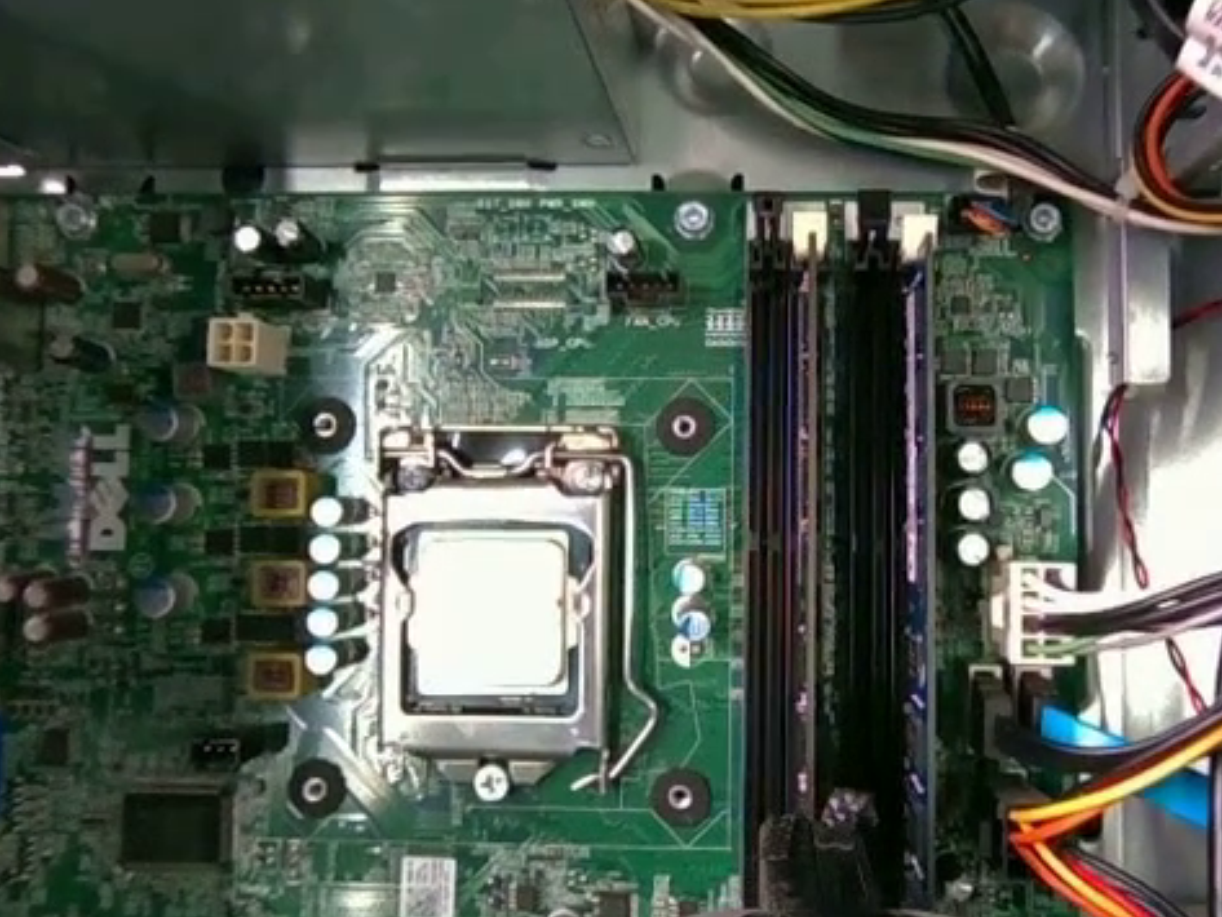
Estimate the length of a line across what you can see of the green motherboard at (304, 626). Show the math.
Actual size: about 14.4 cm
Edges: (16, 626), (740, 626)
Size in pixels = 740 - 16 = 724 px
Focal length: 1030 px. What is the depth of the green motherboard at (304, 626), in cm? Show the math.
Distance from the camera = focal length * actual size / size in pixels = 1030 * 14.4 / 724 = 20.5 cm
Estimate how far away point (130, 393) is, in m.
0.21
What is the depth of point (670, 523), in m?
0.21
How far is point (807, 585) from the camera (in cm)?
20.4
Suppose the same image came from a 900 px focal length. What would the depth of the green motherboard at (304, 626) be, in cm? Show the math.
Distance from the camera = focal length * actual size / size in pixels = 900 * 14.4 / 724 = 17.9 cm
